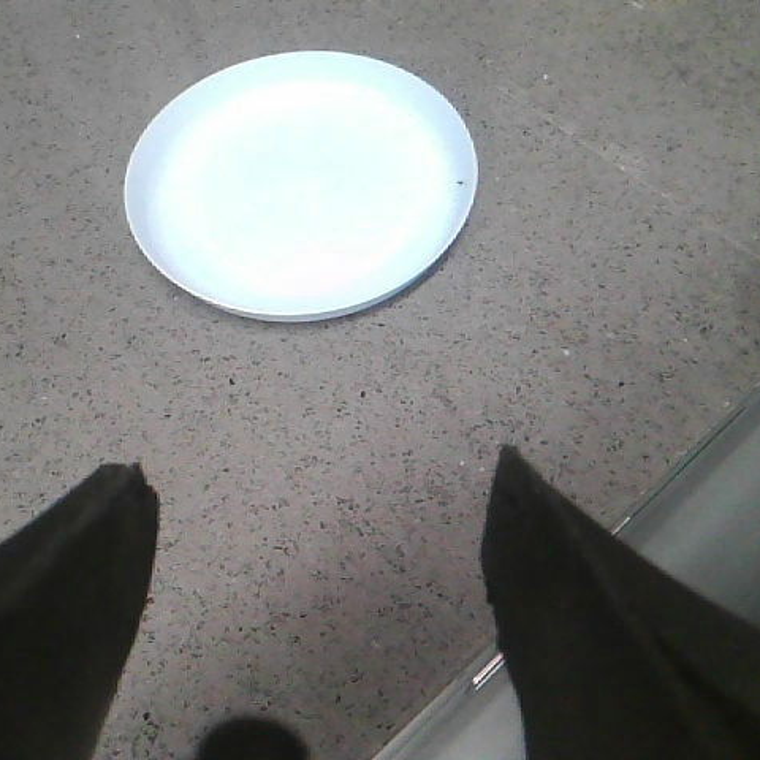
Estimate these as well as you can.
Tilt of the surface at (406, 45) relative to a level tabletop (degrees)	0°
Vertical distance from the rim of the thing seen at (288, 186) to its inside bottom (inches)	0.6 inches
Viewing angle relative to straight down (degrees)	29°
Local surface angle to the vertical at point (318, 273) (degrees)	89°
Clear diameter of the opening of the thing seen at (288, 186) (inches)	6.7 inches
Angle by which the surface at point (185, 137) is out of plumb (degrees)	66°
